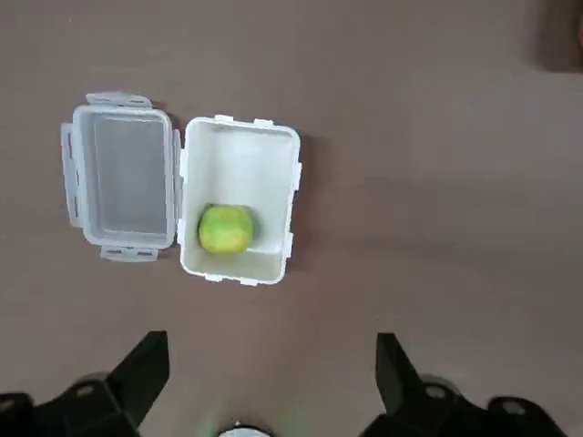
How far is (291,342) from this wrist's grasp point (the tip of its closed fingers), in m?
0.51

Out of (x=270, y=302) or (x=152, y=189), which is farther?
(x=270, y=302)

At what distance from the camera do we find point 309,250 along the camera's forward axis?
59.9 centimetres

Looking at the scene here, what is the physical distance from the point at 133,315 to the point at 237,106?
1.365 ft

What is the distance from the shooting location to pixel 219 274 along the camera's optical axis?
50.7cm

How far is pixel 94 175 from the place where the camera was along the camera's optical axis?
574 mm

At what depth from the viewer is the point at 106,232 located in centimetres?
59.8

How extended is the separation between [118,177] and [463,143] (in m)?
0.56

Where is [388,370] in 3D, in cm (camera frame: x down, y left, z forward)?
(5.0, -3.3, 12.0)

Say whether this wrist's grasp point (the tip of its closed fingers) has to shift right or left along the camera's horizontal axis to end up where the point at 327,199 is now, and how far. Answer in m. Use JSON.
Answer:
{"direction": "right", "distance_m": 0.064}

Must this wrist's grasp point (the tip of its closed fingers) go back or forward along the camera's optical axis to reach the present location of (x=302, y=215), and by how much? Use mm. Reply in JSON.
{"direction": "forward", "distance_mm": 429}

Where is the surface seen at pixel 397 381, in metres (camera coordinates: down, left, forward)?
(0.049, -0.032, 0.109)

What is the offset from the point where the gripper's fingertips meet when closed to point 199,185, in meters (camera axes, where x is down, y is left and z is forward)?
(-0.107, 0.130, 0.368)

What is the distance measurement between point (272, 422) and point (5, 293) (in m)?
0.55

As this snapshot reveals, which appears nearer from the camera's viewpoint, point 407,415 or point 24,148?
point 407,415

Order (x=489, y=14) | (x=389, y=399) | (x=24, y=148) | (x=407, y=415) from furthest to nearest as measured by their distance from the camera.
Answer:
(x=24, y=148) > (x=489, y=14) > (x=389, y=399) > (x=407, y=415)

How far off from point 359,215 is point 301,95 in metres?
0.21

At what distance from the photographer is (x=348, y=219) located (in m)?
0.58

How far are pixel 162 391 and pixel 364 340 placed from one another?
0.40 metres

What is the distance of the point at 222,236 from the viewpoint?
50.8 centimetres

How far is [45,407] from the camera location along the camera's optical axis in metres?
0.10

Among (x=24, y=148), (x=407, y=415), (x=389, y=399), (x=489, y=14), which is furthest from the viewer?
(x=24, y=148)

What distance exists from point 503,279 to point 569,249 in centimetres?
11.5

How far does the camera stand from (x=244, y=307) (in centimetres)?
62.9

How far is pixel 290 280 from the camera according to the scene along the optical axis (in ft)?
2.01

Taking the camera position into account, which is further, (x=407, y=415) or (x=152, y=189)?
(x=152, y=189)

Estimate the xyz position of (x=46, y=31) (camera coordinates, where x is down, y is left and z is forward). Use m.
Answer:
(-0.291, 0.374, 0.531)
